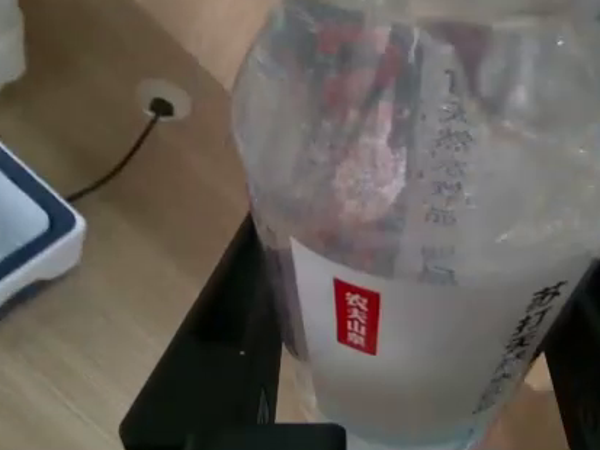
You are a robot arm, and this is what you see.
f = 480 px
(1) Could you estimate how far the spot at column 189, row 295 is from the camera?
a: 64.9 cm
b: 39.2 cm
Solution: b
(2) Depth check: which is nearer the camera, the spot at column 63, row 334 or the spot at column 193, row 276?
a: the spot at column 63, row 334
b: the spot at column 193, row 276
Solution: a
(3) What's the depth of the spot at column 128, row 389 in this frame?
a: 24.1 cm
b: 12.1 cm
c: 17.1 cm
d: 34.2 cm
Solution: d
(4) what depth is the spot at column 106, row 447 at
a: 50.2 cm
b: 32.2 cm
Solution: b
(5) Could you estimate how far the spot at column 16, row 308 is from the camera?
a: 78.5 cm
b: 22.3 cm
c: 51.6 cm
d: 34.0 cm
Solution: d
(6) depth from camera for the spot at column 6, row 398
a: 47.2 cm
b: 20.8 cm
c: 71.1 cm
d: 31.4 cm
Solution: d
